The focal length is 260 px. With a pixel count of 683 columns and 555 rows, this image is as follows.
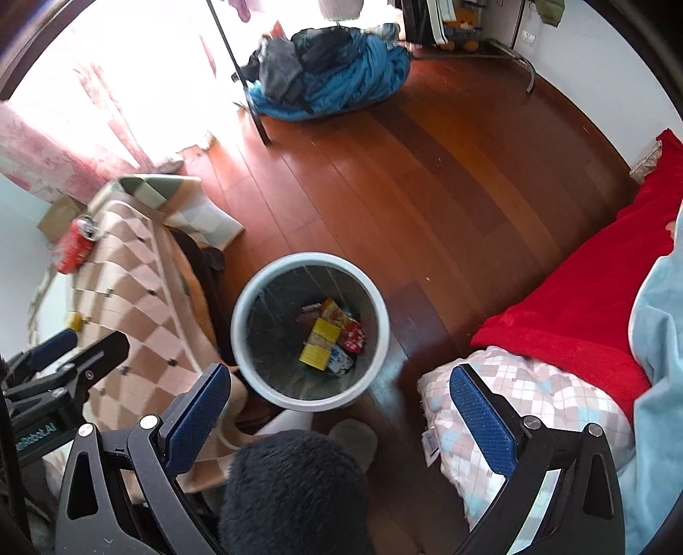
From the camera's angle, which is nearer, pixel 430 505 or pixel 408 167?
pixel 430 505

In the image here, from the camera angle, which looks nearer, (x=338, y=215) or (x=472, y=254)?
(x=472, y=254)

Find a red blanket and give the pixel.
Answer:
(597, 299)

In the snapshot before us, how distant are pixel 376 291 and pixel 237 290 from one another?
486 mm

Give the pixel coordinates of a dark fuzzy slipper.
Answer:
[295,491]

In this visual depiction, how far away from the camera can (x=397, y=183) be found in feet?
2.435

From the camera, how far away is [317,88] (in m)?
0.682

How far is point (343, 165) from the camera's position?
78.4cm

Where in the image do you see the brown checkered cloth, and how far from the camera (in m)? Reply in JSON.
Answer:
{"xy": [141, 299], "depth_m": 0.312}

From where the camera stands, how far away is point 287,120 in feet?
2.882

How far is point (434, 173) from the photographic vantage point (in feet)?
2.413

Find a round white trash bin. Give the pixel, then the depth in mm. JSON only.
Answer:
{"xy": [311, 259], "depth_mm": 424}

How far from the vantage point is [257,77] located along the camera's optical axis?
729 mm

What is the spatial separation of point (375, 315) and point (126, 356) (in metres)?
0.367

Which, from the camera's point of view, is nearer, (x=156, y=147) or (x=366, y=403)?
(x=366, y=403)

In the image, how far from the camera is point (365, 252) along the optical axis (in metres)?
0.704

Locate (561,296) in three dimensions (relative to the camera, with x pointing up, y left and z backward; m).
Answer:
(-0.012, -0.407, -0.357)

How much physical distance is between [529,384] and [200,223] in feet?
2.541

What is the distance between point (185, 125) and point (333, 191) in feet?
2.409

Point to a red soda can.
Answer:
[73, 244]

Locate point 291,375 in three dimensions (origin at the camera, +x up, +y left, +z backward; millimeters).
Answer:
(-166, 94, -489)

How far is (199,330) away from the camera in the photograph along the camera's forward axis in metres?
0.397
